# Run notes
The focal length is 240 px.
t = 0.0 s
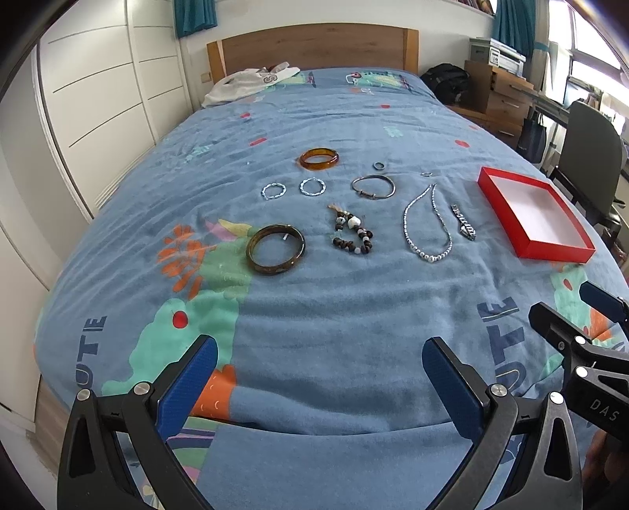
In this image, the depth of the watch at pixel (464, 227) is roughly thirty centimetres.
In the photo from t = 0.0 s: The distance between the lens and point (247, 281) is twenty-seven centimetres.
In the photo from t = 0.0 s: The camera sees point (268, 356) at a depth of twenty-two centimetres.
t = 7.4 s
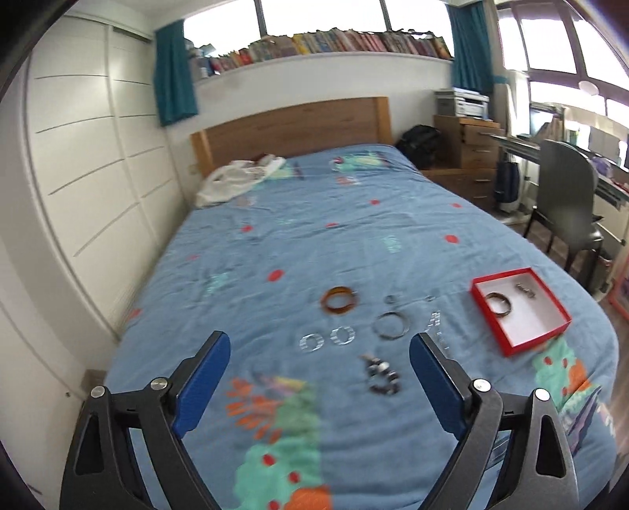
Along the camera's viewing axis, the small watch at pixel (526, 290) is forty-four centimetres out.
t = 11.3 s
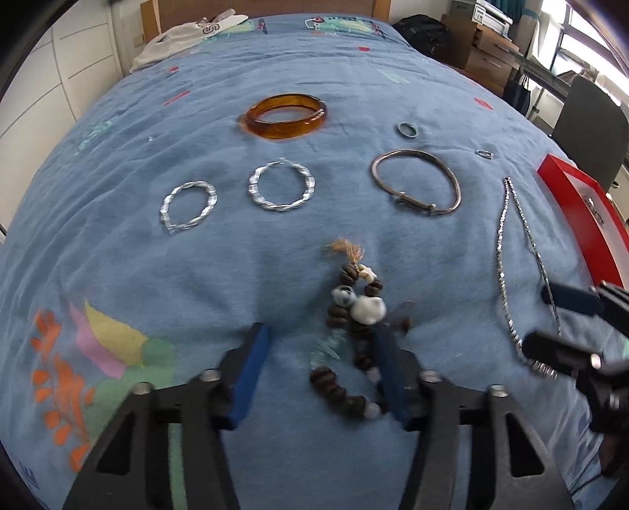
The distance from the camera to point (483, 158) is nineteen centimetres.
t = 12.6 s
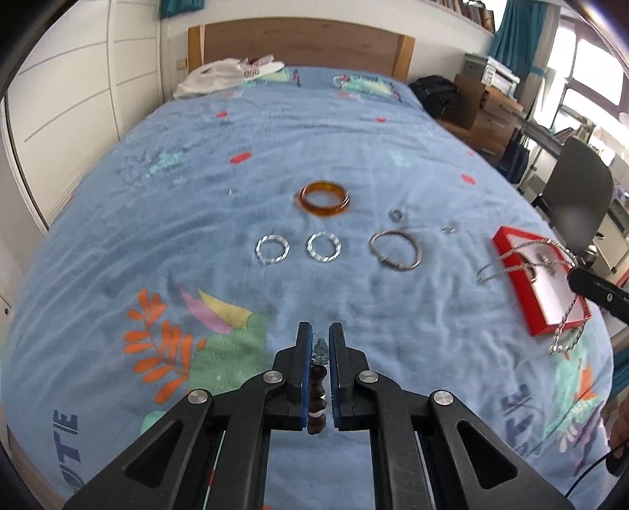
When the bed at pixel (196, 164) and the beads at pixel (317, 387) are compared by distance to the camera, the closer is the beads.
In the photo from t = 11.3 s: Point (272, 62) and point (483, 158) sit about thirty-eight centimetres from each other.
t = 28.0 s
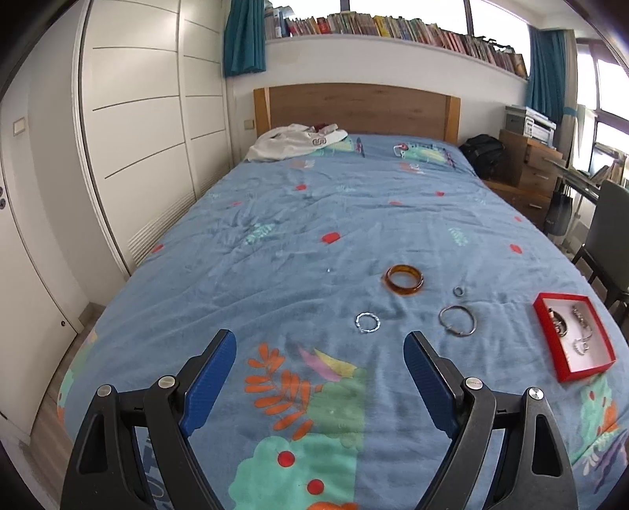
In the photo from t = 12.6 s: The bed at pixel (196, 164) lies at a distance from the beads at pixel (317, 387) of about forty-seven centimetres.
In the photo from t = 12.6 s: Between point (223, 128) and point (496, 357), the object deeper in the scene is point (223, 128).
